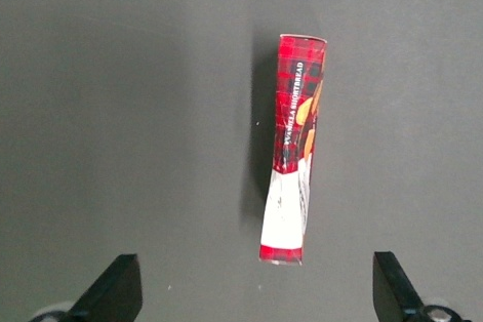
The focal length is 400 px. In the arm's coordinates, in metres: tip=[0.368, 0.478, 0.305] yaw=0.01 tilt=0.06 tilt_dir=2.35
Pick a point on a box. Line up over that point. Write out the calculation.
Box: at (292, 149)
Spot straight below the gripper: (277, 162)
Gap right in the picture ≈ 0.014 m
Gap up in the picture ≈ 0.011 m
Picture right, in the arm's axes = (cos(yaw), sin(yaw)) = (cos(0.01), sin(0.01)) = (1.000, 0.010)
Picture up, in the arm's axes = (-sin(yaw), cos(yaw)) = (-0.010, 1.000)
Move = gap right × picture right + gap up × picture up = 0.014 × (1.000, 0.010) + 0.011 × (-0.010, 1.000) = (0.014, 0.011) m
Target = tip + move = (0.368, 0.478) + (0.014, 0.011) = (0.382, 0.489) m
Length of the move = √(0.014² + 0.011²) = 0.018 m
Lined up before the move (within 0.02 m)? 0.018 < 0.02, so yes
